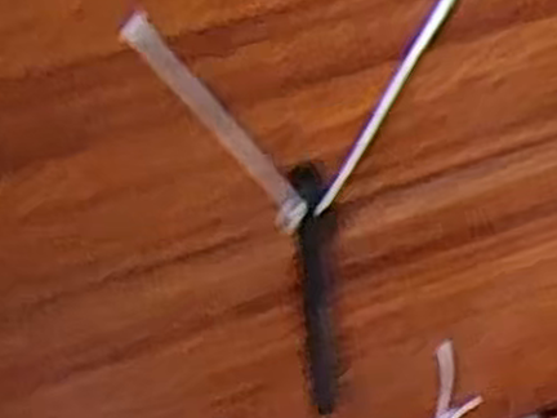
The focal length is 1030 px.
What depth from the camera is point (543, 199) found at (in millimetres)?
366

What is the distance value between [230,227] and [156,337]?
5.3 cm

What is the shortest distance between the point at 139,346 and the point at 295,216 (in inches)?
3.03

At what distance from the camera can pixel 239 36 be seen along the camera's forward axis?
0.866ft

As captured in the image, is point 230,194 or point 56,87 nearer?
point 56,87

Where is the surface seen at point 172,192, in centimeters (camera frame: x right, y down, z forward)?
(-3.1, -0.5, 29.6)

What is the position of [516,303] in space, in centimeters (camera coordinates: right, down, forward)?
(9.6, 3.8, 41.1)

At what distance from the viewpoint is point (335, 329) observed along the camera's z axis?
1.230 feet

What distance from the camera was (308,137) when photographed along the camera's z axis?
0.978ft

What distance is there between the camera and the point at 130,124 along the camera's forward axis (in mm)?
271

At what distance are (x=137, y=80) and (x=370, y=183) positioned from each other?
0.10m

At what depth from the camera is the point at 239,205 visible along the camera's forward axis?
309 mm

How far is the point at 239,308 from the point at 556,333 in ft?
0.54

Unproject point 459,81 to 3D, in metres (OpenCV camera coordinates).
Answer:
(0.054, -0.038, 0.306)

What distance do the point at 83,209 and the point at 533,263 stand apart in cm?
18.8

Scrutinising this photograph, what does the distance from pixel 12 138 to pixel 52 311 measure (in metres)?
0.07

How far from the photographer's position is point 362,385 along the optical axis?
410mm

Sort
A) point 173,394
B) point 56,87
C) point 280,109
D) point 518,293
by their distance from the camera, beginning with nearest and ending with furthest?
point 56,87
point 280,109
point 173,394
point 518,293

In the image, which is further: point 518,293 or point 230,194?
point 518,293

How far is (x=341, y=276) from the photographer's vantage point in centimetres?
35.5

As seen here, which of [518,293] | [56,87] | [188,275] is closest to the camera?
[56,87]

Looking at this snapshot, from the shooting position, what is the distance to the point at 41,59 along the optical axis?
24.5cm

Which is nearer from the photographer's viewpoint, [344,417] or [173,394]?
[173,394]
